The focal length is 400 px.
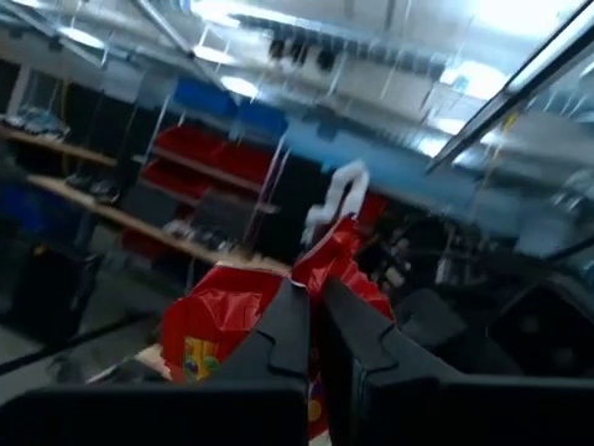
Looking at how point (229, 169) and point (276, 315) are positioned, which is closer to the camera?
point (276, 315)

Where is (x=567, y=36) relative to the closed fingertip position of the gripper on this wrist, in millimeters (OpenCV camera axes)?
(1328, -939, 1971)

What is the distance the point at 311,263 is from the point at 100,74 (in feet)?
15.854

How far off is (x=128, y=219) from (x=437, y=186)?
3.322 m

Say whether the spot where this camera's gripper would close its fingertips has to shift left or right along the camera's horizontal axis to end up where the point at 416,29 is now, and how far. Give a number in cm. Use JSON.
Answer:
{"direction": "right", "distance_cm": 90.8}

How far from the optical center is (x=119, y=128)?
389.2 cm

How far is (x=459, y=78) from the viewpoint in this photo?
3270 millimetres

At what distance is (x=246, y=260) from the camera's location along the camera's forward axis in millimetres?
2611

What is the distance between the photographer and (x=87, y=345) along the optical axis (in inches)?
87.95

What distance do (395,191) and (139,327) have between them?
116.40 inches

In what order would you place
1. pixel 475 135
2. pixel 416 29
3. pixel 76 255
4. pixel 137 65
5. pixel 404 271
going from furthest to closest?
pixel 137 65, pixel 475 135, pixel 416 29, pixel 76 255, pixel 404 271

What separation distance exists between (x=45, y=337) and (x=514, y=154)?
180.26 inches

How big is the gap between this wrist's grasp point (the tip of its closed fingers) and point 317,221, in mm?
2436

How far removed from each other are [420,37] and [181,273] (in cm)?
254.1

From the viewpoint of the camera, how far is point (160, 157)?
353.9 cm

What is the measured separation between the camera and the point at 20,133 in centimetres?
286.5

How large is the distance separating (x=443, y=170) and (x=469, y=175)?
11.32 inches

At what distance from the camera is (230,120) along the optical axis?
3.752 m

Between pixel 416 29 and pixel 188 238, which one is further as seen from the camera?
pixel 416 29

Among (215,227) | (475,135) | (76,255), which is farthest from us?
(475,135)

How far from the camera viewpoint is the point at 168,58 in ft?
13.699

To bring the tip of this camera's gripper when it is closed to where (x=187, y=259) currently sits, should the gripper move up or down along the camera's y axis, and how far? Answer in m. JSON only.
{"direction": "down", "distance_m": 0.238}

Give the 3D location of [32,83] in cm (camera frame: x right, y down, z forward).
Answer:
(-282.5, -149.0, 405.1)

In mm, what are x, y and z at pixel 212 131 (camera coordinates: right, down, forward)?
(-786, -838, 3655)

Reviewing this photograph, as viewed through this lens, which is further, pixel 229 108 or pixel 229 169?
pixel 229 108

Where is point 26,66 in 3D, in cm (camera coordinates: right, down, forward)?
(-292.5, -169.6, 409.2)

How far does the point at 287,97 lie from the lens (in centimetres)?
423.8
